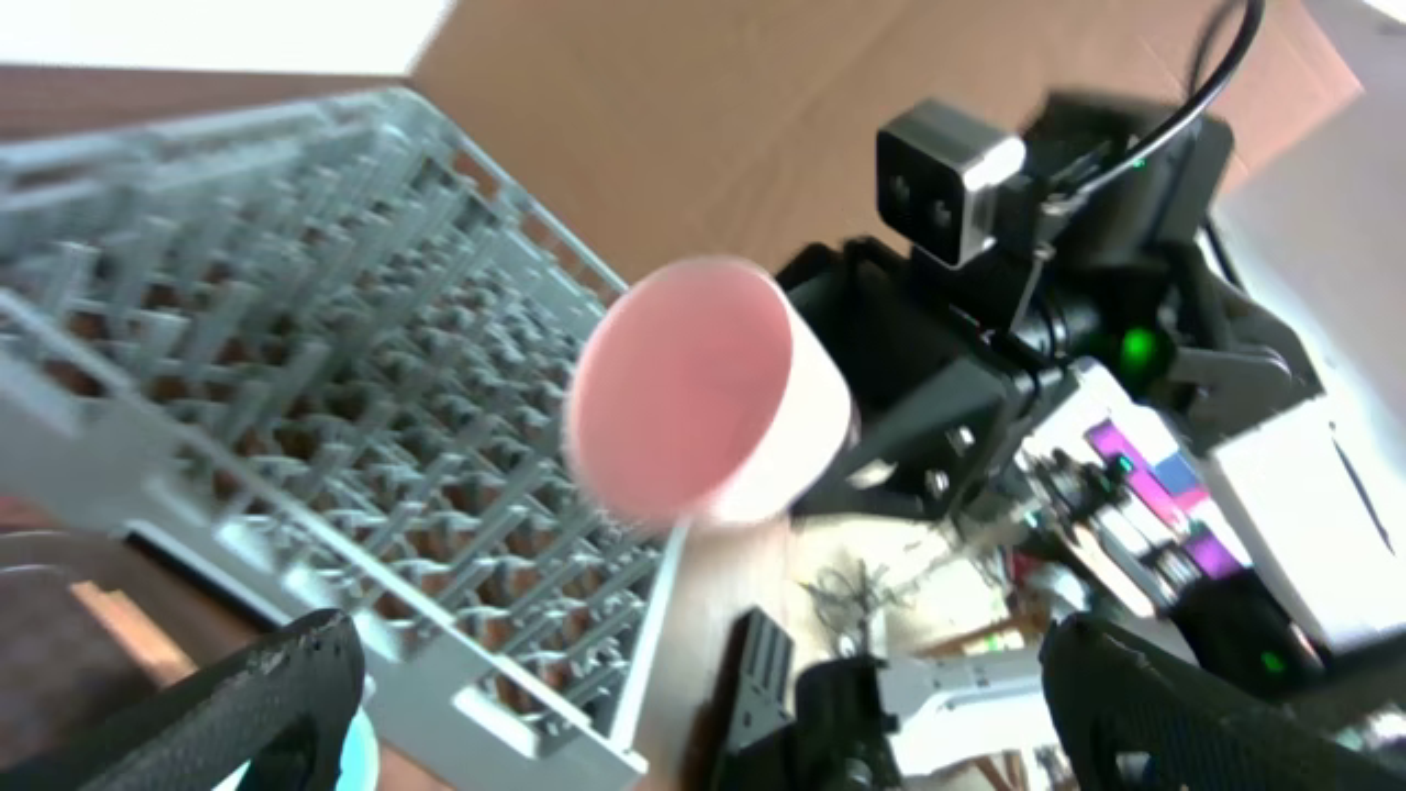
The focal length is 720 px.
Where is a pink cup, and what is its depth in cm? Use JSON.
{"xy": [710, 409], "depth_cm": 19.8}
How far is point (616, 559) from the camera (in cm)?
59.7
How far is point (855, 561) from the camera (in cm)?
305.5
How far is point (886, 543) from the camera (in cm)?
333.5
